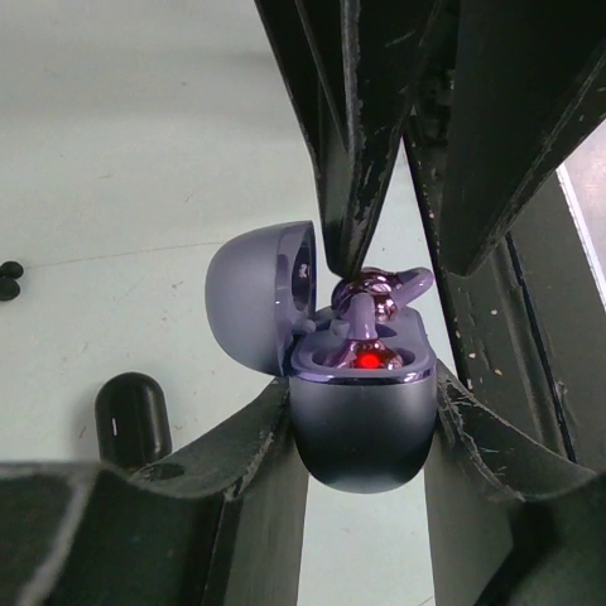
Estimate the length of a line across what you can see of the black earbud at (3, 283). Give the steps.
Actual size ~ 2.6 cm
Edges: (0, 301), (7, 261)
Size in the image = sqrt((7 - 0)**2 + (301 - 261)**2) = 41 px
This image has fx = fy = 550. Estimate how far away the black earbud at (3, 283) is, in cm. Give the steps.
Depth = focal length * actual size / size in the image = 550 * 2.6 / 41 = 34.9 cm
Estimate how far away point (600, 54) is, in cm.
9.2
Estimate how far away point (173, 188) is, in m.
0.406
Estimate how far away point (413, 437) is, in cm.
9.1
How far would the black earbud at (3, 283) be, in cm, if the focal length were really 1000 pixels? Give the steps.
Depth = focal length * actual size / size in the image = 1000 * 2.6 / 41 = 63.4 cm
